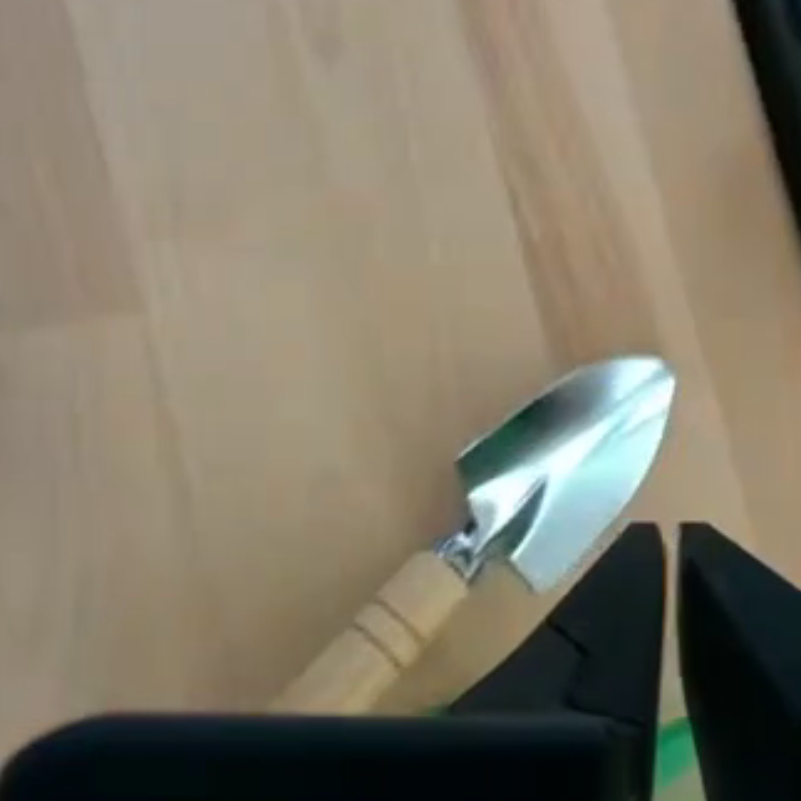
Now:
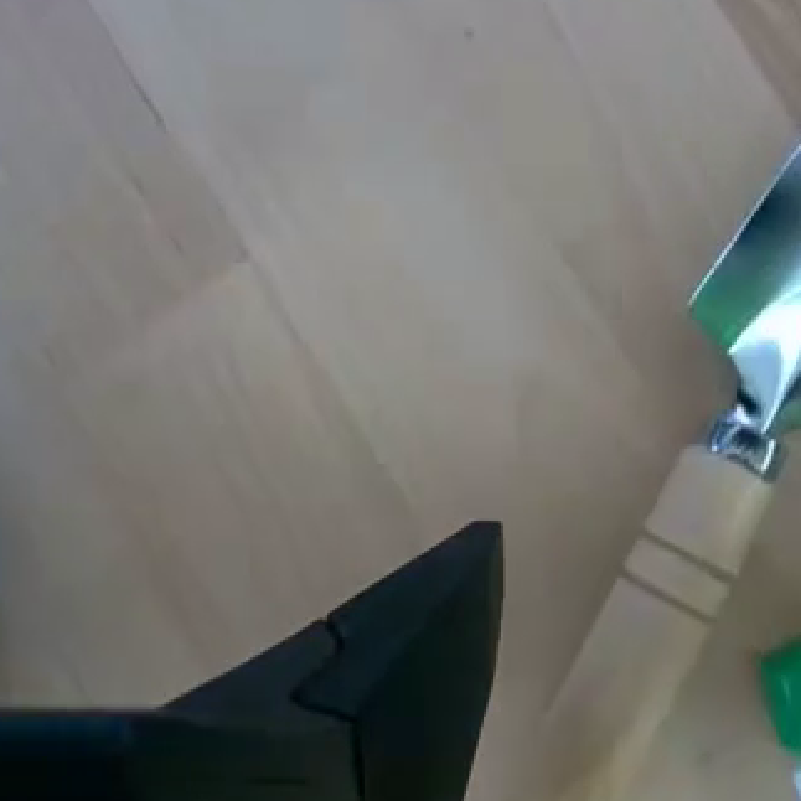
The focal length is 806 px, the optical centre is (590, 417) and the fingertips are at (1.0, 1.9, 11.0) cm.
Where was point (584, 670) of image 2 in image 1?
[305, 684]
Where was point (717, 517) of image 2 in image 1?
[429, 600]
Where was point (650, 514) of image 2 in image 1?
[383, 586]
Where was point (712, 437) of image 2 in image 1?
[441, 547]
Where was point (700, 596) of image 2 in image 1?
[402, 649]
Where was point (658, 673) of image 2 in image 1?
[355, 697]
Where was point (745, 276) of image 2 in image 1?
[495, 449]
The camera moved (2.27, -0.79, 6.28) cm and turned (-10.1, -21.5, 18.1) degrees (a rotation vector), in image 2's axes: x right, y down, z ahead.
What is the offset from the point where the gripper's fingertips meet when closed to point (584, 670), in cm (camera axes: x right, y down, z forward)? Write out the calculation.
Match in image 1: (305, 684)
Lens distortion: small
With the camera's turn undone = (305, 684) rotated by (10.1, 21.5, -18.1) degrees = (686, 549)
Disparity in y = 549 - 670 = -121 px
Pixels from centre = 549 - 417 = 132 px
Depth = (focal length * move down - pixels from centre * move ahead) / disparity = (806 * (-0.79) - 132 * 6.28) / (-121) = (-636.74 - 828.96) / (-121) = -1465.7 / (-121) = 12.1 cm
Right of the camera = (x - centre x) * depth / focal length = (584 - 590) * 12.1 / 806 = -0.1 cm
Down from the camera = (y - centre y) * depth / focal length = (670 - 417) * 12.1 / 806 = 3.8 cm
Offset = (right, down, depth) - fingertips = (-0.1, 3.8, 12.1) - (1.0, 1.9, 11.0) = (-1.1, 1.9, 1.1) cm
Is that point where the fingertips would close? no
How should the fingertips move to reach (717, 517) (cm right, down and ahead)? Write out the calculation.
Match in image 1: (429, 600)
Lens distortion: small
With the camera's turn undone = (429, 600) rotated by (10.1, 21.5, -18.1) degrees = (773, 449)
Disparity in y = 449 - 517 = -68 px
Pixels from centre = 449 - 417 = 32 px
Depth = (focal length * move down - pixels from centre * move ahead) / disparity = (806 * (-0.79) - 32 * 6.28) / (-68) = (-636.74 - 200.96) / (-68) = -837.7 / (-68) = 12.3 cm
Right of the camera = (x - centre x) * depth / focal length = (717 - 590) * 12.3 / 806 = 1.9 cm
Down from the camera = (y - centre y) * depth / focal length = (517 - 417) * 12.3 / 806 = 1.5 cm
Offset = (right, down, depth) - fingertips = (1.9, 1.5, 12.3) - (1.0, 1.9, 11.0) = (0.9, -0.4, 1.3) cm
Is that point where the fingertips would close? maybe
